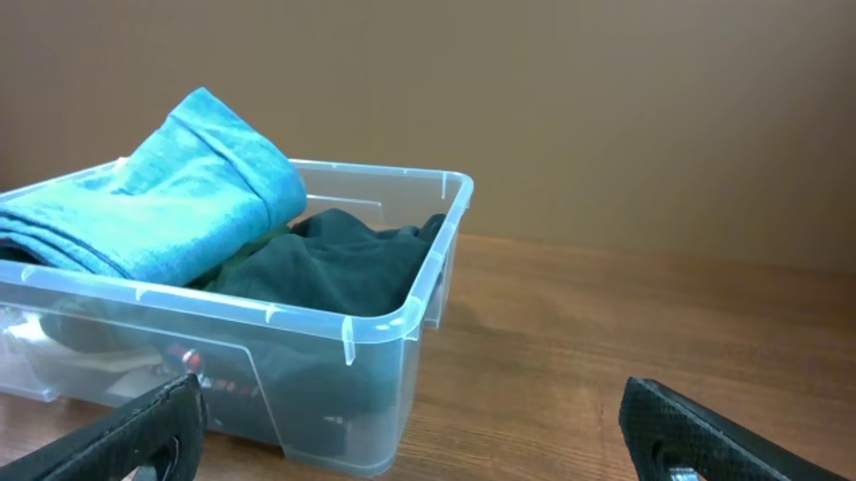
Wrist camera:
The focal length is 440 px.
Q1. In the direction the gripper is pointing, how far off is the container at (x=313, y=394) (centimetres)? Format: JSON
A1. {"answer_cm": 11.7}

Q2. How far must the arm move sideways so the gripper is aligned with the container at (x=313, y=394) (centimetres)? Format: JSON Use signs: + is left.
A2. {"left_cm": 6.4}

